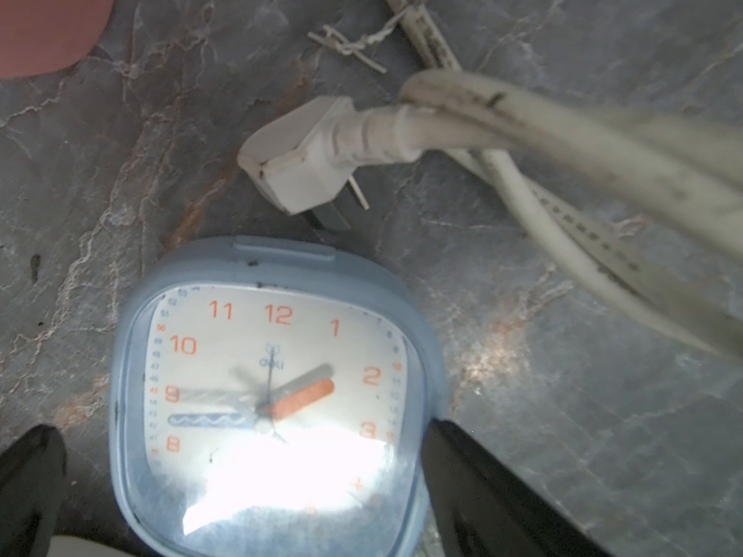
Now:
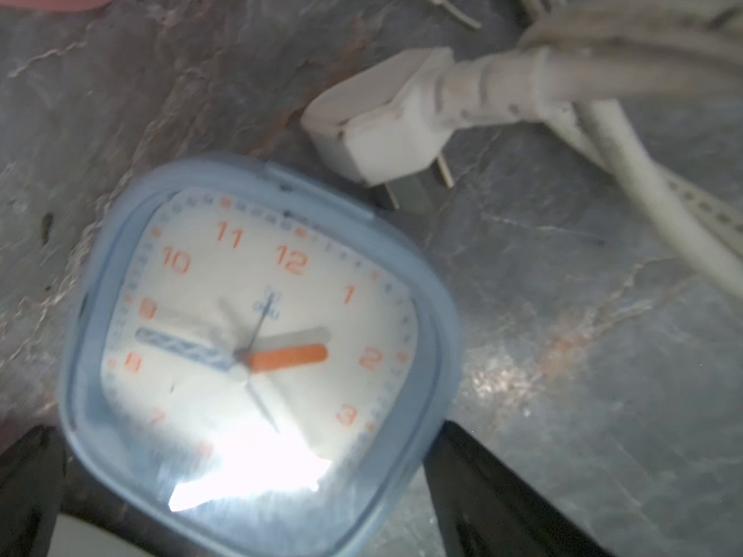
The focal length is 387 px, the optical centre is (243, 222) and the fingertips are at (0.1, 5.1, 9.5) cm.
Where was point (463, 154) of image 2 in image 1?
[400, 169]
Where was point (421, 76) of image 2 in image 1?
[324, 123]
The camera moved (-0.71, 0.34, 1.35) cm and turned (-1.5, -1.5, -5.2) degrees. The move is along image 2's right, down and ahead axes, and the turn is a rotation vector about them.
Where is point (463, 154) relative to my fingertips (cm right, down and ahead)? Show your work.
Match in image 1: (400, 169)
Lens distortion: small
Without the rotation = (400, 169) rotated by (1.5, 1.5, 5.2) degrees = (417, 173)
Disparity in x = 417 - 463 = -46 px
Pixels from centre = 417 - 243 = 174 px
Depth = (focal length · move right - pixels from centre · move ahead) / disparity = (387 · (-0.71) - 174 · 1.35) / (-46) = (-274.77 - 234.9) / (-46) = -509.67 / (-46) = 11.1 cm
Right of the camera ≈ 6.3 cm
Down from the camera ≈ -1.8 cm
Offset = (right, down, depth) - fingertips = (6.3, -1.8, 11.1) - (0.1, 5.1, 9.5) = (6.2, -6.9, 1.6) cm
Between the fingers? no
